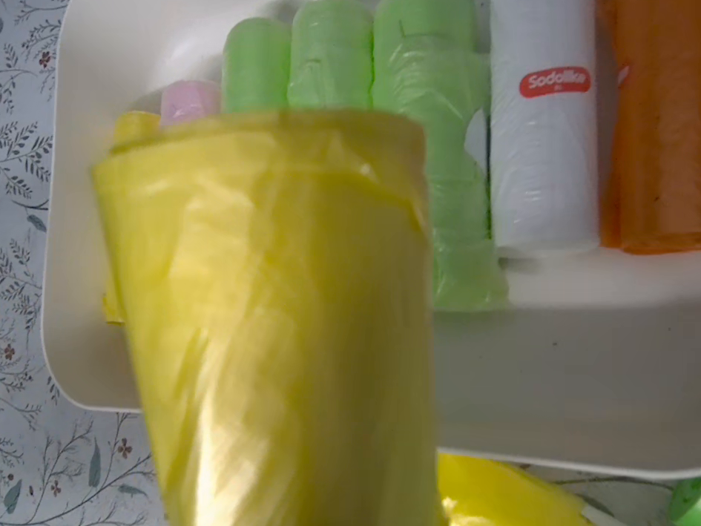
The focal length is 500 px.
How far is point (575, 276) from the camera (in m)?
0.23
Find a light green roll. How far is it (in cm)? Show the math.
Position in the image: (333, 21)
Edge pixels: (291, 52), (372, 52)
Size in pixels = 372 - 291 = 81 px
Physical size ≈ 4.3 cm
Distance from the camera = focal length × physical size / size in pixels = 500 × 4.3 / 81 = 26.5 cm
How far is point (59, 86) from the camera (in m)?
0.31
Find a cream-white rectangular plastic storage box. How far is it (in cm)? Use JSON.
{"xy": [650, 365], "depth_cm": 21.8}
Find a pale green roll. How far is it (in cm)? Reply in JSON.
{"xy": [432, 71], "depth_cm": 22.5}
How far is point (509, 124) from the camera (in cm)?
21.4
